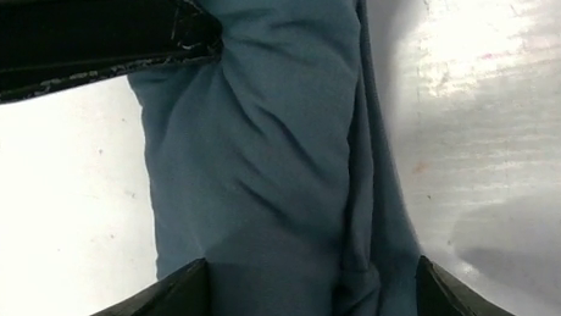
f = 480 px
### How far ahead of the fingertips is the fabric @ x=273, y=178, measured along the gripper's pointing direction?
Roughly 22 millimeters

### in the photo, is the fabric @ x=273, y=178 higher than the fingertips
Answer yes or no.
Yes

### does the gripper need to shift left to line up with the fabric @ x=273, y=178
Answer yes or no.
Yes

